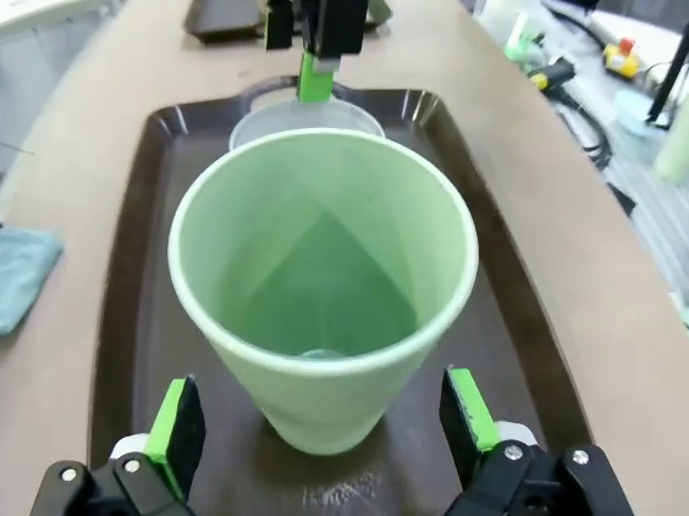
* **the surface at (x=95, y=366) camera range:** 23.4 centimetres
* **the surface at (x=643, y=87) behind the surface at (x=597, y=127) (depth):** 15.0 centimetres
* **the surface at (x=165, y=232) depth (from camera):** 32.9 centimetres
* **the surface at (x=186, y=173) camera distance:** 36.9 centimetres
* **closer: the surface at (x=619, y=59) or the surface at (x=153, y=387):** the surface at (x=153, y=387)
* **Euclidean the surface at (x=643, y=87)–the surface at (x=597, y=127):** 34.7 centimetres
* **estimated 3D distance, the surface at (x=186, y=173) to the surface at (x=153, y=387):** 19.5 centimetres
